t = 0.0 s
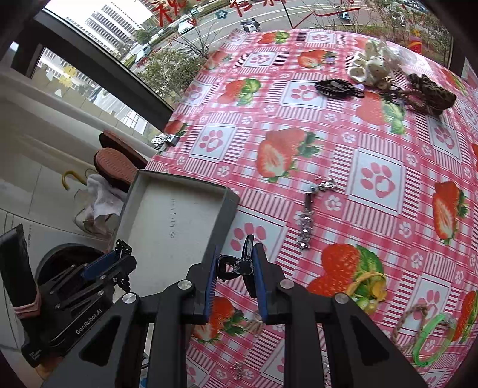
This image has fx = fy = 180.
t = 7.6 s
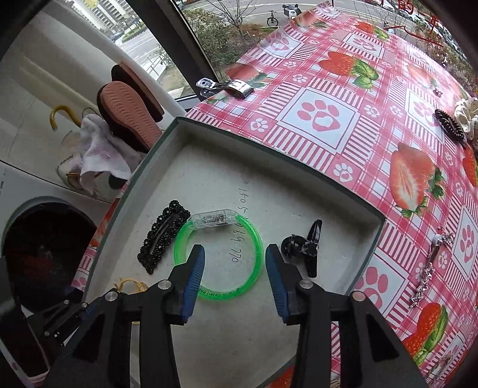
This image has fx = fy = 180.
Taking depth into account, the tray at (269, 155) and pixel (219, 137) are 0.052 m apart.
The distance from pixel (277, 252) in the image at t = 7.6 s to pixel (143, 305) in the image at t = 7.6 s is 0.080 m.
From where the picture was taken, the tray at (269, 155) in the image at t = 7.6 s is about 0.140 m away.
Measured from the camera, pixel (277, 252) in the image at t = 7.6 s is 0.108 m away.
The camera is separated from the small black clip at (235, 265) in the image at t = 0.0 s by 0.110 m.
